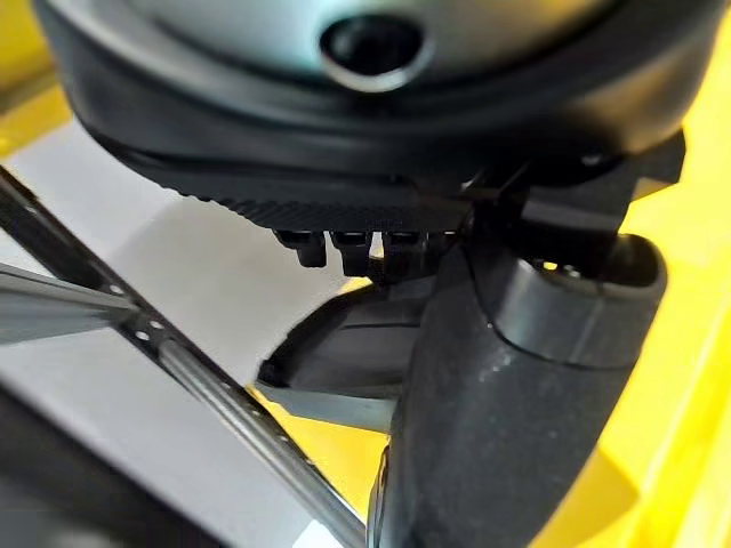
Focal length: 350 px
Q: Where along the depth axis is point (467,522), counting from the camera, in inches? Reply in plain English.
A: From the viewpoint of this photo, point (467,522) is 3.0 in away.
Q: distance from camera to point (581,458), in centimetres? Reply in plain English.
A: The estimated depth of point (581,458) from the camera is 6.8 cm.
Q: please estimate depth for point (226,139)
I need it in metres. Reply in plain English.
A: Point (226,139) appears at a camera distance of 0.052 m.
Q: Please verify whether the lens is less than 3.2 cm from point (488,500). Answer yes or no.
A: no
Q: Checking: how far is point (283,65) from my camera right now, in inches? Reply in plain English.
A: The z-distance from the camera to point (283,65) is 1.8 in.
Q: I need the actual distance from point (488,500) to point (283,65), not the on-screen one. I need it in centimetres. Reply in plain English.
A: Measured point to point, point (488,500) and point (283,65) are 8.6 cm apart.
